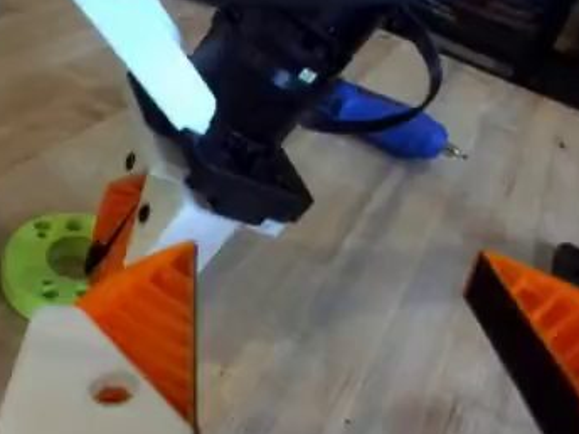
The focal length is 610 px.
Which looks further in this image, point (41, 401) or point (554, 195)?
point (554, 195)

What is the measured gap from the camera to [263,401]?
0.337 meters

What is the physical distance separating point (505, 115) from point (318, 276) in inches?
18.53

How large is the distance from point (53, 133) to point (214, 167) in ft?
0.907

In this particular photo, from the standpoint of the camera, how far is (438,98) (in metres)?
0.785

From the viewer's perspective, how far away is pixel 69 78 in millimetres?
555

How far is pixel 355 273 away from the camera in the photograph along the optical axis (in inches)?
17.99

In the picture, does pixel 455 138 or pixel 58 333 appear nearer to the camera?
pixel 58 333

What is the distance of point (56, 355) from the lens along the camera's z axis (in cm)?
11.5

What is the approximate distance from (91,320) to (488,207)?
523 mm

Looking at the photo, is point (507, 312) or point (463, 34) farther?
point (463, 34)

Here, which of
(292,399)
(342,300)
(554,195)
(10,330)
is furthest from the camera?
(554,195)

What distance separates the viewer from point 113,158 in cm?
47.4

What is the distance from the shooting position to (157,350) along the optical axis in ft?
0.413

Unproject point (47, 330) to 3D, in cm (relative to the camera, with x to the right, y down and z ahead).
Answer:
(-5.0, 2.4, 12.2)

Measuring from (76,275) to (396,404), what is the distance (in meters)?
0.204

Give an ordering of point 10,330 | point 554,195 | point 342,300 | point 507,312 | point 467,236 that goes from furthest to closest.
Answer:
point 554,195, point 467,236, point 342,300, point 10,330, point 507,312

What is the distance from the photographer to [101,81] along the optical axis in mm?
568

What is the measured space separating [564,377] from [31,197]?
0.361 m

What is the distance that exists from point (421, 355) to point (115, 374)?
0.327 m

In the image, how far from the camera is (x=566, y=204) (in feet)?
2.156

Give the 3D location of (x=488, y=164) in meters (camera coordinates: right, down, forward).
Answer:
(0.202, -0.054, 0.680)

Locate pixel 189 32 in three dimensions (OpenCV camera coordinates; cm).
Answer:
(-11.9, -21.8, 72.6)
